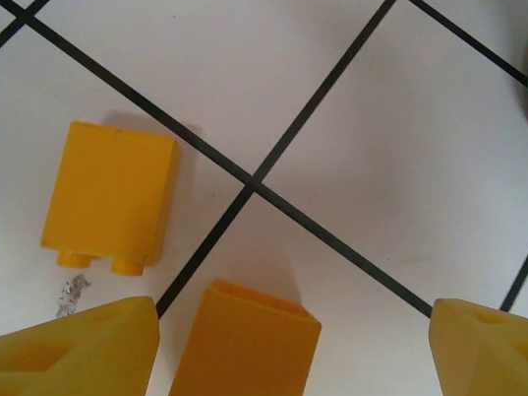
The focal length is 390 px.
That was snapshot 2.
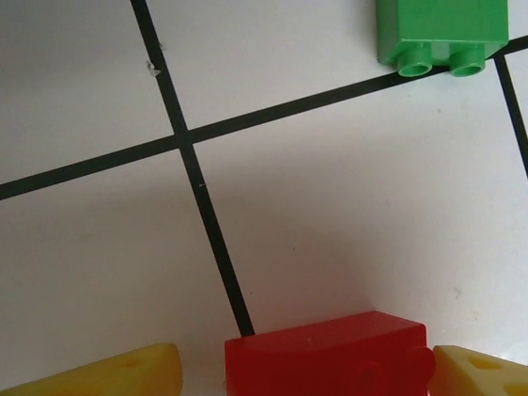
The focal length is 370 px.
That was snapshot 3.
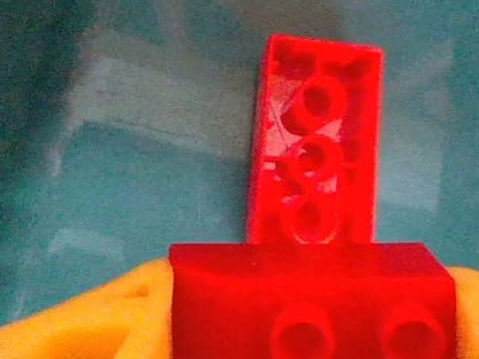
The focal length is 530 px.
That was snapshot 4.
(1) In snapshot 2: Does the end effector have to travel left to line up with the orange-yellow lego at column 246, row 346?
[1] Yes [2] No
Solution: [1] Yes
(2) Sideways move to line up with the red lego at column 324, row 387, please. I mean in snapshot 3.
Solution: 4 millimetres to the right
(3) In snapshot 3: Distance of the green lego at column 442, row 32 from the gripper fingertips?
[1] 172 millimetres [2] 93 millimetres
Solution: [2] 93 millimetres
